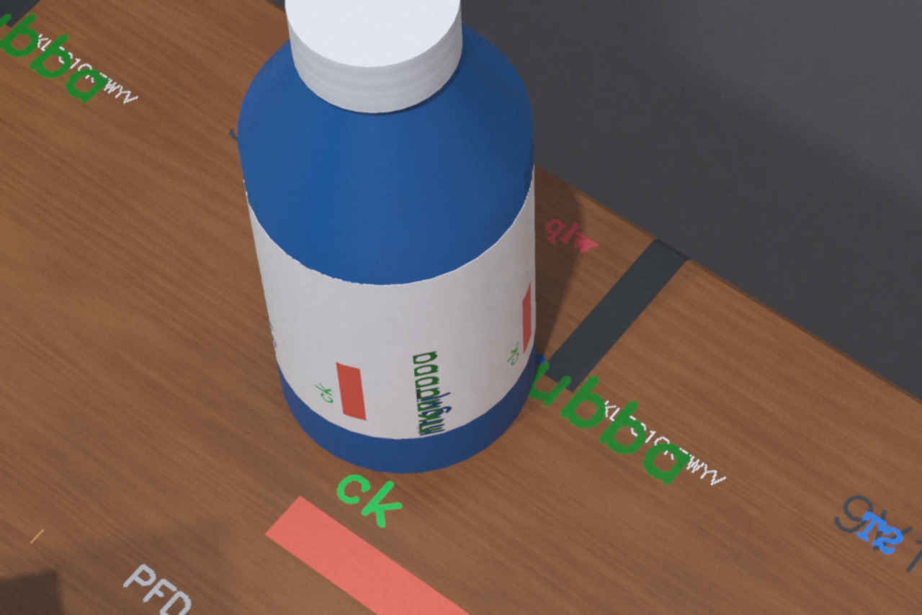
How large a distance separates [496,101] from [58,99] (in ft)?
0.515

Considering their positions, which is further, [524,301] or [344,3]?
[524,301]

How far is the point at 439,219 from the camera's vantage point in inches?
17.69

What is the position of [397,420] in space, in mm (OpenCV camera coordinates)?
(-13, 22, 503)

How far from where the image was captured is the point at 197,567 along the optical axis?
51.2 centimetres

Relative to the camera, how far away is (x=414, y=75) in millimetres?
430

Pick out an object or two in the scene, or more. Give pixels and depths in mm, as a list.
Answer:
- bottle (394,230): 448 mm

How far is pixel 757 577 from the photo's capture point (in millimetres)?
507

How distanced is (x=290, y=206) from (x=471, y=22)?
23.31 inches

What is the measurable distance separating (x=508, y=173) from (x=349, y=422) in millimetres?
77

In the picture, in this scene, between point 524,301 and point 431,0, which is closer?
point 431,0

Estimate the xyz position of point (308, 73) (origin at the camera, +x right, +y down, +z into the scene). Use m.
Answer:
(-0.026, -0.040, 0.435)

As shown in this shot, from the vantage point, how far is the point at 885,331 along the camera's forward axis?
99.8 centimetres

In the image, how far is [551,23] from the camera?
995 mm

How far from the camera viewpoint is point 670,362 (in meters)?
0.534

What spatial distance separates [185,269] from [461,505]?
8.4 centimetres

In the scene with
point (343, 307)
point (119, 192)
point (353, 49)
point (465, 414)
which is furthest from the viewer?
point (119, 192)

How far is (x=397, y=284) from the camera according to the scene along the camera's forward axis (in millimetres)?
460
